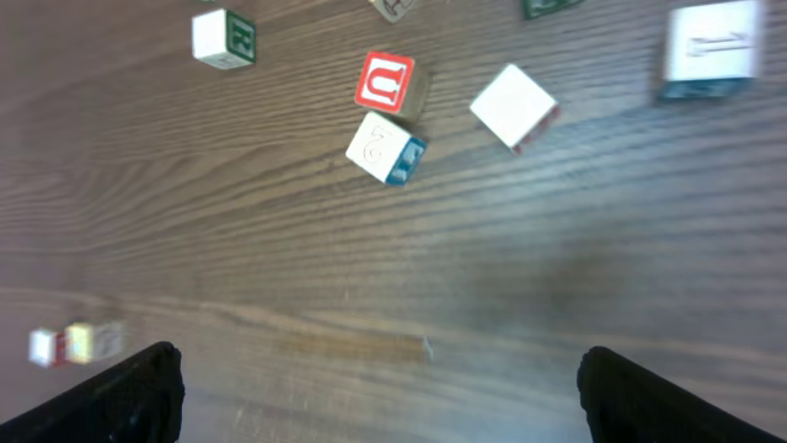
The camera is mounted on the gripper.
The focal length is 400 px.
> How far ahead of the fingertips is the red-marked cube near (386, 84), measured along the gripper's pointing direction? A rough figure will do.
Close to 0.16 meters.
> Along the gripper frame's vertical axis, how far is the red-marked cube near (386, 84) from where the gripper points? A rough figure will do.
It's 0.05 meters up.
